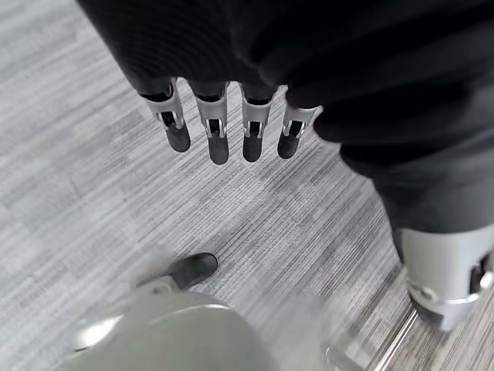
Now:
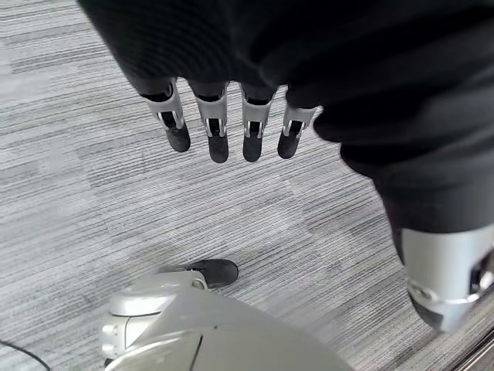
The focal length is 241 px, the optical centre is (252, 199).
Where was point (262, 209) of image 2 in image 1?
[220, 192]
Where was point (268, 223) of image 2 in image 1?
[231, 203]
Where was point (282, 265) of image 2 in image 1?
[258, 237]
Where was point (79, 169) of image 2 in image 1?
[11, 219]
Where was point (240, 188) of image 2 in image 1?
[190, 179]
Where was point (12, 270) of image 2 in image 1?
out of view
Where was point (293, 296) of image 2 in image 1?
[277, 261]
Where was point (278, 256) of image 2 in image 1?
[251, 231]
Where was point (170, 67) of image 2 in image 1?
on the gripper
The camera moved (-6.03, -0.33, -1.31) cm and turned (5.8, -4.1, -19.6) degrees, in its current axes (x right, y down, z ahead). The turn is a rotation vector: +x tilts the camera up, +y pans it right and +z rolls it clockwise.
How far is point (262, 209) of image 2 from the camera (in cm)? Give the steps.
In image 1: (220, 192)
Lens distortion: small
Corrected for the turn = (220, 192) rotated by (-5.8, 4.1, 19.6) degrees = (237, 209)
Parallax in x = 237 - 262 = -25 px
Pixels from centre = 237 - 252 = -15 px
Depth = (focal length * move right - pixels from centre * move ahead) / parallax = (241 * (-6.03) - (-15) * (-1.31)) / (-25) = (-1453.23 - 19.65) / (-25) = -1472.88 / (-25) = 58.9 cm
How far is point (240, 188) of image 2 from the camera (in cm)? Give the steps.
In image 1: (190, 179)
Lens distortion: small
Corrected for the turn = (190, 179) rotated by (-5.8, 4.1, 19.6) degrees = (214, 187)
Parallax in x = 214 - 240 = -26 px
Pixels from centre = 214 - 252 = -38 px
Depth = (focal length * move right - pixels from centre * move ahead) / parallax = (241 * (-6.03) - (-38) * (-1.31)) / (-26) = (-1453.23 - 49.78) / (-26) = -1503.01 / (-26) = 57.8 cm
